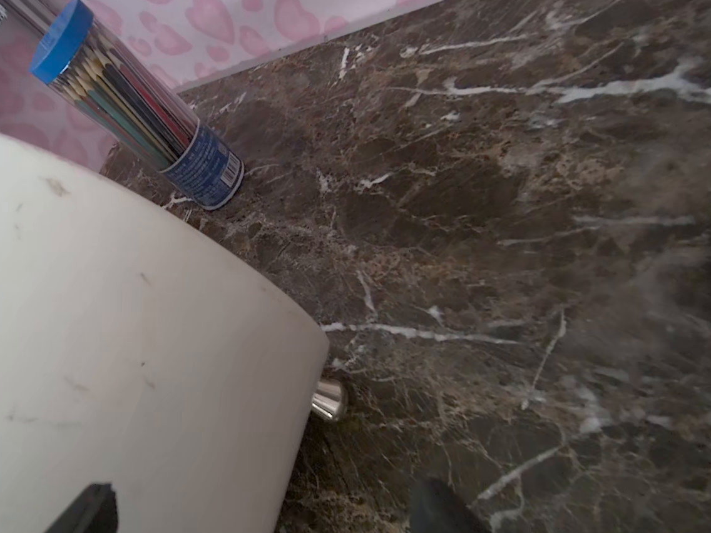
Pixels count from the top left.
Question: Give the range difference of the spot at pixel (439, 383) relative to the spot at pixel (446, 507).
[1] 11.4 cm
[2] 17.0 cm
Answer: 2

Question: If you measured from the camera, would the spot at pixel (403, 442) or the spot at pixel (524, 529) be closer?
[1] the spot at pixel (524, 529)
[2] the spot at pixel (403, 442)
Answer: 1

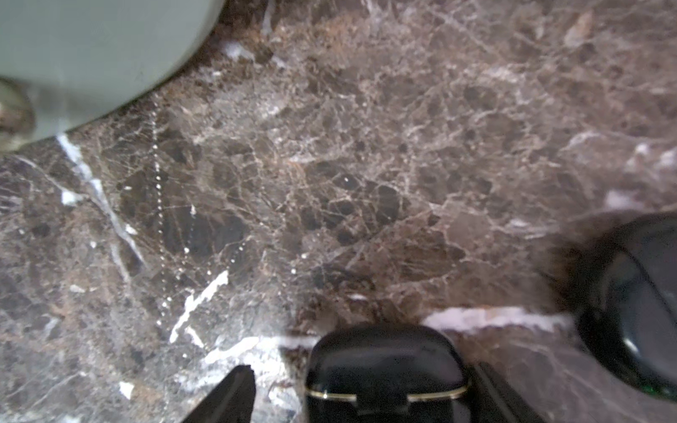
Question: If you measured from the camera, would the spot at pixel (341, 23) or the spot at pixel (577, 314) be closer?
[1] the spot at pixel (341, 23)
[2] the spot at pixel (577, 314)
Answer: 2

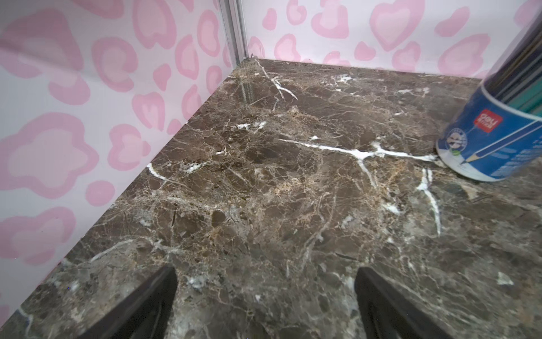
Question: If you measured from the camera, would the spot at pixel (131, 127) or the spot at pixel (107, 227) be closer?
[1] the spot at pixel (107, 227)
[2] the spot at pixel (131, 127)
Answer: 1

